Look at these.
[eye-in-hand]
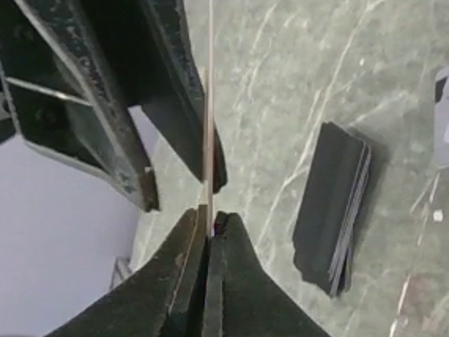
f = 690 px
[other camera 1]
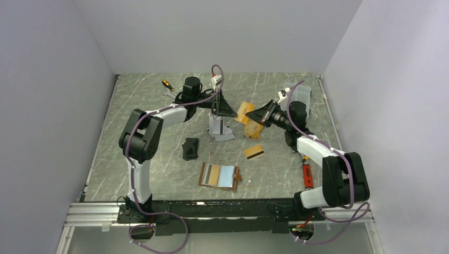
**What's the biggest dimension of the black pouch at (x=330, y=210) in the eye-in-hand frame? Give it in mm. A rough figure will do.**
102 millimetres

